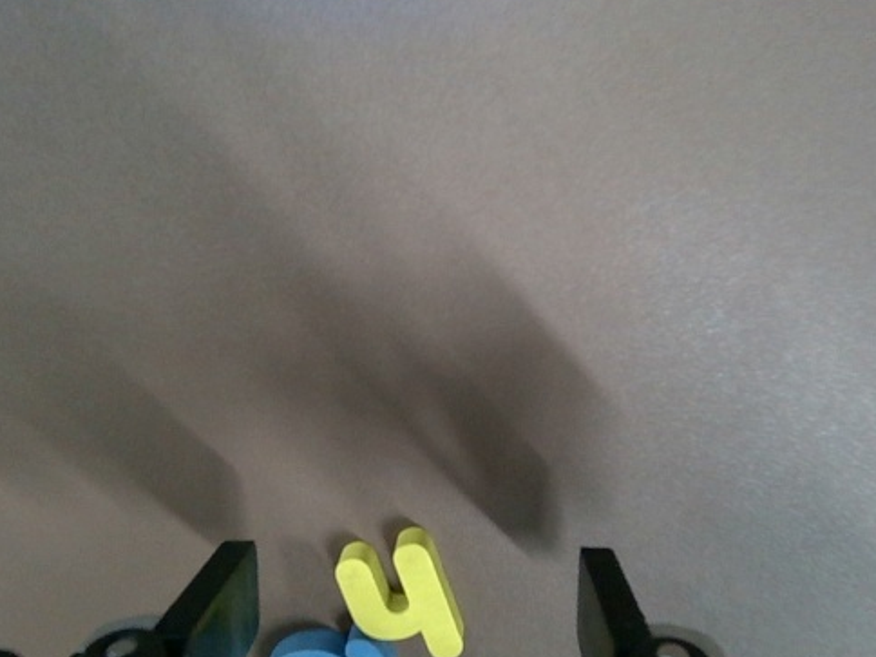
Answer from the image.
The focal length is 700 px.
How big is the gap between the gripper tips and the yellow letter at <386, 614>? Measured from the fingertips, the yellow letter at <386, 614> is 9 millimeters away.
